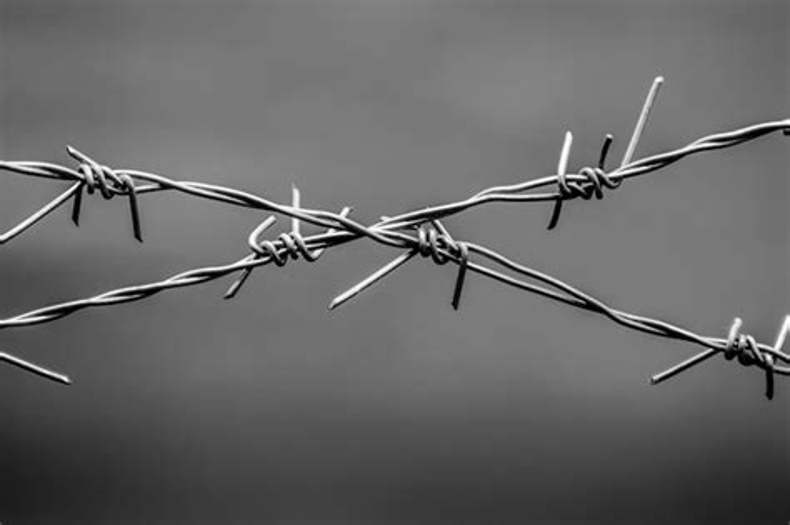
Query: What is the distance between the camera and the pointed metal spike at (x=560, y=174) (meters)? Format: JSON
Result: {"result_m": 0.42}
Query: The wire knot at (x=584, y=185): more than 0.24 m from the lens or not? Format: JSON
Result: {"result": true}
